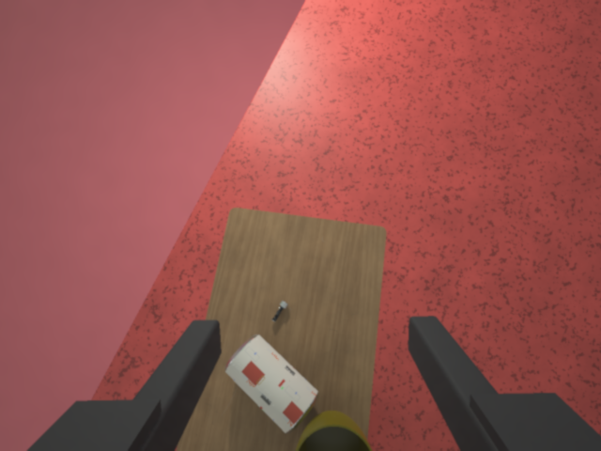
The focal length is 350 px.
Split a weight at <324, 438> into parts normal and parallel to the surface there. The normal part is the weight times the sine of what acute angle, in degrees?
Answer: About 90 degrees.
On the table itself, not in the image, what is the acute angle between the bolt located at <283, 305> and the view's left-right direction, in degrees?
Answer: About 56 degrees.
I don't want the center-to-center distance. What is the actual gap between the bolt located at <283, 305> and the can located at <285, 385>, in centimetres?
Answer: About 3 centimeters.
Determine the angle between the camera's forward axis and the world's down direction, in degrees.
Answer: About 17 degrees.
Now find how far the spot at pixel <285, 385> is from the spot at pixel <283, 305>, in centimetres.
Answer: About 12 centimeters.
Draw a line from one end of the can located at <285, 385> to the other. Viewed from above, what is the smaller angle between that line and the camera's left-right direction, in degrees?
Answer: About 42 degrees.
